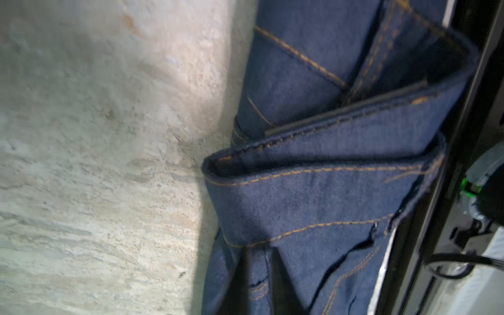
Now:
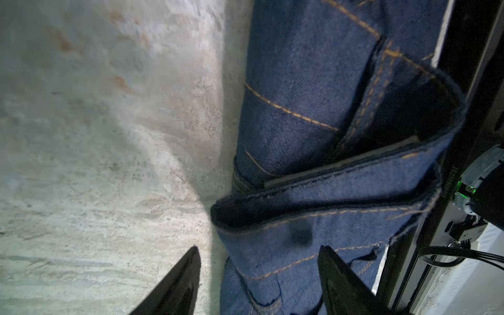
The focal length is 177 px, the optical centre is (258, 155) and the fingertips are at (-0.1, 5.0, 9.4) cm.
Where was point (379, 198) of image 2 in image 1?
[385, 157]
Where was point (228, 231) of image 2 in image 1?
[216, 180]
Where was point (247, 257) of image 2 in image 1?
[233, 218]
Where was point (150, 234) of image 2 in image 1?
[136, 200]
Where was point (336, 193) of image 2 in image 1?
[340, 146]
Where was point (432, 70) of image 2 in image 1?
[442, 27]
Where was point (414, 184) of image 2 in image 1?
[421, 145]
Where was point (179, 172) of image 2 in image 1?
[176, 131]
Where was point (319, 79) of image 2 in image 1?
[329, 18]
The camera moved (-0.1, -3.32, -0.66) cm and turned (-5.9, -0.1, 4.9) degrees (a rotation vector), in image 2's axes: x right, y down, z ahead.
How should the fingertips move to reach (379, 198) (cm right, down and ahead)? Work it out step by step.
Same point in image 1: (385, 157)
Lens distortion: small
Corrected for the turn = (385, 157) rotated by (5.9, 0.1, -4.9) degrees = (385, 128)
Parallax in y = 128 − 198 = -70 px
Pixels from centre = 128 − 155 = -27 px
Depth = (focal length × move down − pixels from centre × move ahead) ÷ parallax = (177 × (-3.32) − (-27) × (-0.66)) ÷ (-70) = (-587.64 − 17.82) ÷ (-70) = -605.46 ÷ (-70) = 8.6 cm
Right of the camera = (x − centre x) × depth ÷ focal length = (379 − 258) × 8.6 ÷ 177 = 5.9 cm
Down from the camera = (y − centre y) × depth ÷ focal length = (198 − 155) × 8.6 ÷ 177 = 2.1 cm
Offset = (right, down, depth) − fingertips = (5.9, 2.1, 8.6) − (-0.1, 5.0, 9.4) = (6.0, -2.9, -0.8) cm
Between the fingers? no
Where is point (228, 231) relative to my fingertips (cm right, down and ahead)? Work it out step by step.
Same point in image 1: (216, 180)
Lens distortion: small
Corrected for the turn = (216, 180) rotated by (5.9, 0.1, -4.9) degrees = (218, 165)
Parallax in y = 165 − 231 = -66 px
Pixels from centre = 165 − 155 = 10 px
Depth = (focal length × move down − pixels from centre × move ahead) ÷ parallax = (177 × (-3.32) − 10 × (-0.66)) ÷ (-66) = (-587.64 − (-6.6)) ÷ (-66) = -581.04 ÷ (-66) = 8.8 cm
Right of the camera ≈ -1.5 cm
Down from the camera ≈ 3.6 cm
Offset = (right, down, depth) − fingertips = (-1.5, 3.6, 8.8) − (-0.1, 5.0, 9.4) = (-1.4, -1.4, -0.6) cm
Between the fingers? maybe
